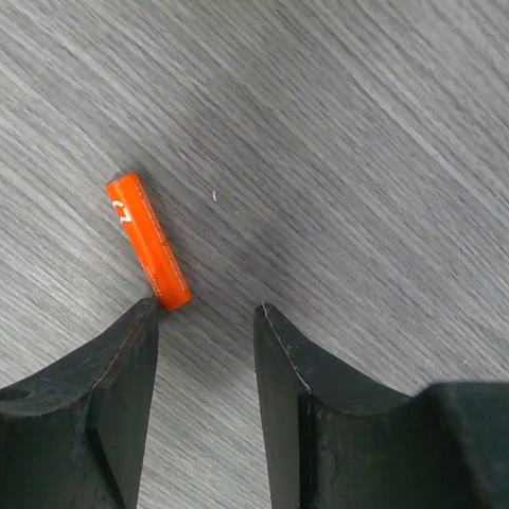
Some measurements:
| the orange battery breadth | 1.0 cm. |
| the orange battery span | 4.4 cm. |
